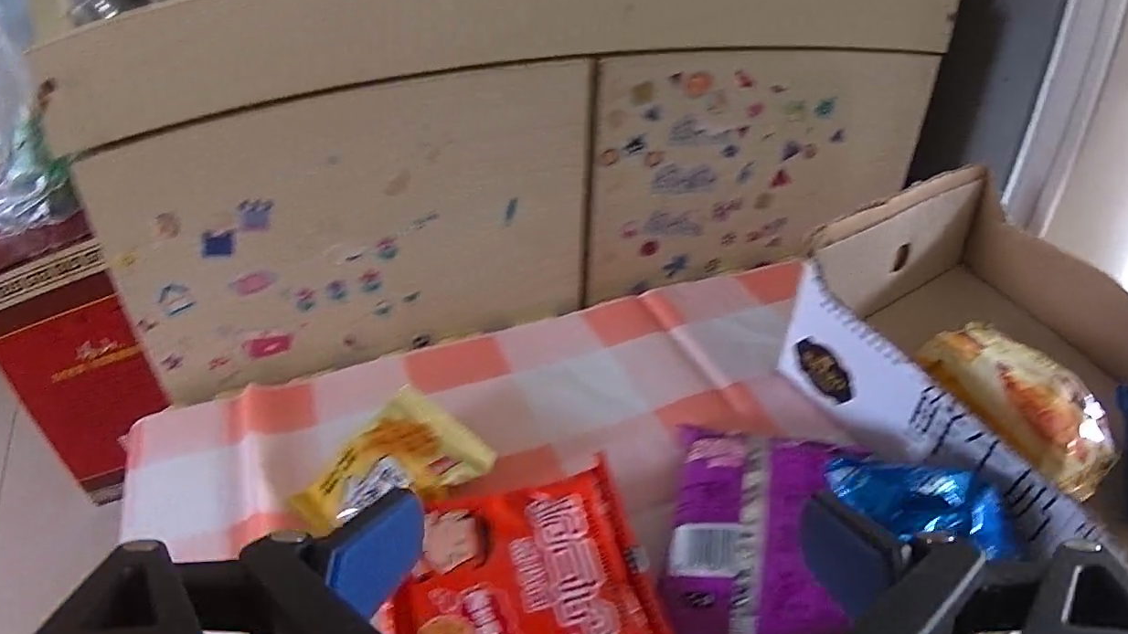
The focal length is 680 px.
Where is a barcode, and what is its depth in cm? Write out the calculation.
Pixel: (704, 552)
Edge pixels: (670, 548), (738, 551)
Size in pixels = sqrt((738 - 670)^2 + (551 - 548)^2) = 68 px
Actual size: about 2.7 cm
Depth = focal length * actual size / size in pixels = 680 * 2.7 / 68 = 27.0 cm
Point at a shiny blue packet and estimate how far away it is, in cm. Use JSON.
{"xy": [907, 498], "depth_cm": 23.6}
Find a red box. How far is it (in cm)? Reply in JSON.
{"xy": [38, 296], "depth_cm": 40.7}
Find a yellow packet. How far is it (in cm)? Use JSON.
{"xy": [415, 444], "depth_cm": 30.3}
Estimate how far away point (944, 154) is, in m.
0.525
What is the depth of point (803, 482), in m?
0.266
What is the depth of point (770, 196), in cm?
43.3
